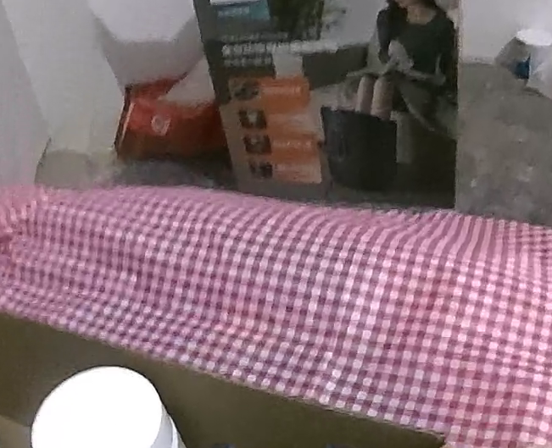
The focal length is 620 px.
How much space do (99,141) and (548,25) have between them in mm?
1098

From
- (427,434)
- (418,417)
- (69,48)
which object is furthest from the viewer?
(69,48)

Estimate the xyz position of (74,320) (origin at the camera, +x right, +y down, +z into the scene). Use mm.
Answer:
(-134, 61, 412)

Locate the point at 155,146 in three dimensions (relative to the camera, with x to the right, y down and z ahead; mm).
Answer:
(-251, -168, 1342)

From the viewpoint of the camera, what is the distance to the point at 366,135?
3.540ft

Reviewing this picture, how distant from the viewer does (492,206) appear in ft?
3.841

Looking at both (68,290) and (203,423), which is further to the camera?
(68,290)

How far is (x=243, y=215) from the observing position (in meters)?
0.458

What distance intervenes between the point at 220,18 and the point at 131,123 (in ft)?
1.360

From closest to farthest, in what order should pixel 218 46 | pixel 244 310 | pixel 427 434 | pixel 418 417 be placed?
pixel 427 434
pixel 418 417
pixel 244 310
pixel 218 46

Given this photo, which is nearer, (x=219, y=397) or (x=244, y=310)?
(x=219, y=397)

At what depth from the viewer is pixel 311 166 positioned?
3.778 ft

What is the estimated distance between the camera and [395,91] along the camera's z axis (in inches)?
39.87

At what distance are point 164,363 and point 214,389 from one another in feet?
0.076

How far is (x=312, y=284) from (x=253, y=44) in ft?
2.282

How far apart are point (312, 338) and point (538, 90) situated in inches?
50.98

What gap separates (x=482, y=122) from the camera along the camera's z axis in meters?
1.378

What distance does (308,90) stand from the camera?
1.048 meters

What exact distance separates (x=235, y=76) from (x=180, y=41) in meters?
0.614

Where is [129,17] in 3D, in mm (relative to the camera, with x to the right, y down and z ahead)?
(-352, -513, 1498)

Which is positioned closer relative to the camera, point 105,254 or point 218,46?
point 105,254

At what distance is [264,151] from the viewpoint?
1.156 meters

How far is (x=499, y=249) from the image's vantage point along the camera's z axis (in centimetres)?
43.5
